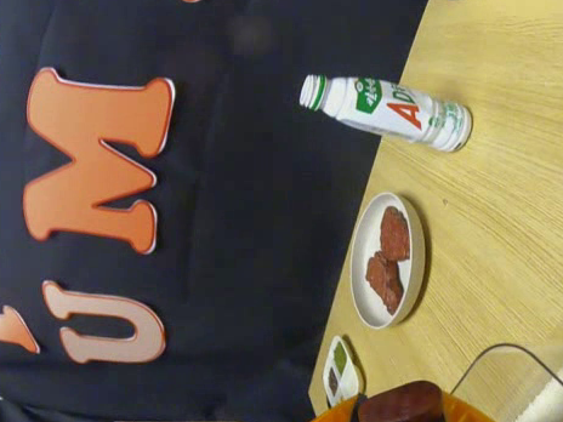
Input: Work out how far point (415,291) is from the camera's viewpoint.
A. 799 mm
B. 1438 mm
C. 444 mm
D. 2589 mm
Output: C
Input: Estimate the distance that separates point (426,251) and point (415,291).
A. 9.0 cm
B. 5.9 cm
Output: B
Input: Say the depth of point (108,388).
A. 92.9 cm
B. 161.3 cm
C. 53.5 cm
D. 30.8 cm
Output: A
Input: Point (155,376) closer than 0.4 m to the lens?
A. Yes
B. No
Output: B
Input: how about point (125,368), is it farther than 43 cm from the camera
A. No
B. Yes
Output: B
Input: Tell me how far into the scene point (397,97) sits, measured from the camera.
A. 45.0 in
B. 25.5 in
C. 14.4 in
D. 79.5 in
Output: C
